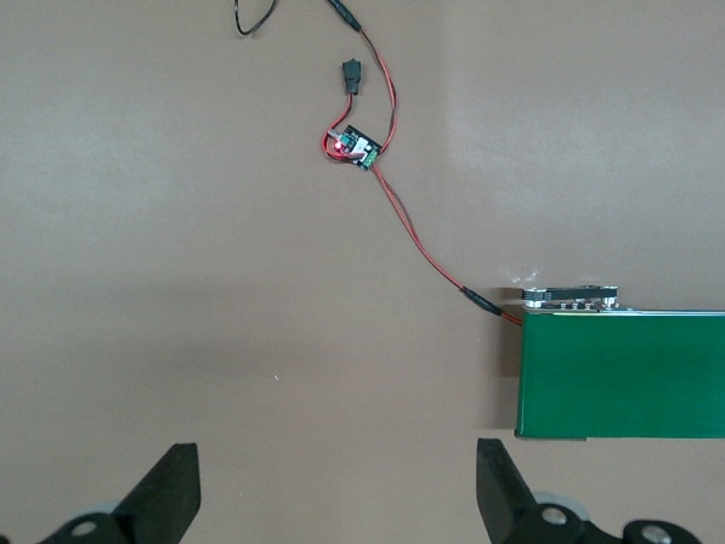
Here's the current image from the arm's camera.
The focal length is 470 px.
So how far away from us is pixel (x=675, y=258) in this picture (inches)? It's about 23.1 in away.
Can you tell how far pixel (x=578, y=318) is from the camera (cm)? Somewhere near 53.0 cm.
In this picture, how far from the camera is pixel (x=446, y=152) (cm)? About 57.6 cm from the camera.
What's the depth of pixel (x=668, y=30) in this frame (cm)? Around 55.5 cm.
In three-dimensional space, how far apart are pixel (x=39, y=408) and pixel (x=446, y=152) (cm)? 62.4 cm
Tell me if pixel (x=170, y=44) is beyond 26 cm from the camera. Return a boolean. True
